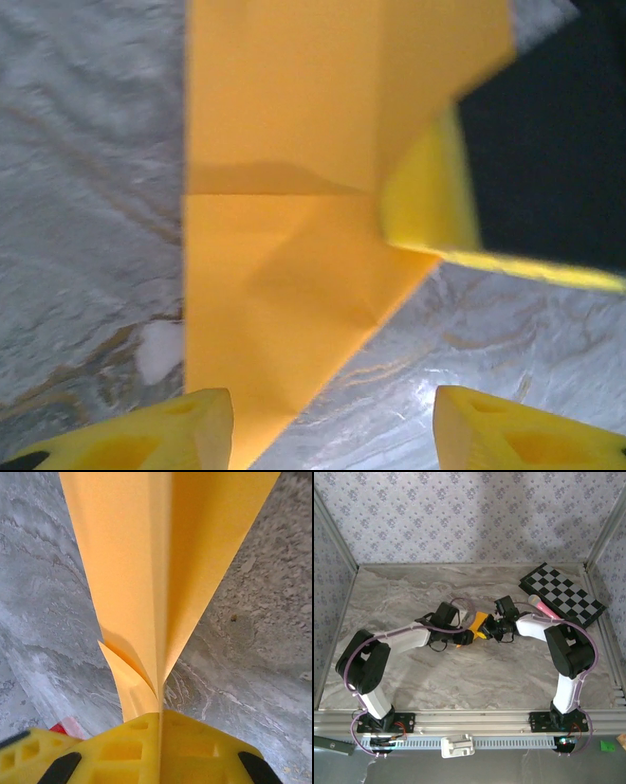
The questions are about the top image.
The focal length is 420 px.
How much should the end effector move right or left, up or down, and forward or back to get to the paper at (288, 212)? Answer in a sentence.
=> I can touch the paper at (288, 212) with my fingertips by moving 1.4 cm left, 2.5 cm up and 6.0 cm forward.
